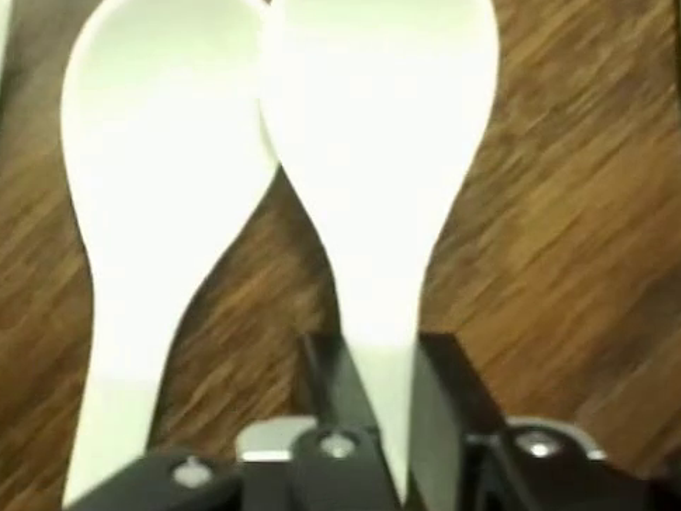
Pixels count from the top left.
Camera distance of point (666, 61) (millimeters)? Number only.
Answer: 198
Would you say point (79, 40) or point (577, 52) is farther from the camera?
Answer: point (577, 52)
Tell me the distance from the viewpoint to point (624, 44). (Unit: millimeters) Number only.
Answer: 195
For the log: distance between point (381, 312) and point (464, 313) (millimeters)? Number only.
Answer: 20
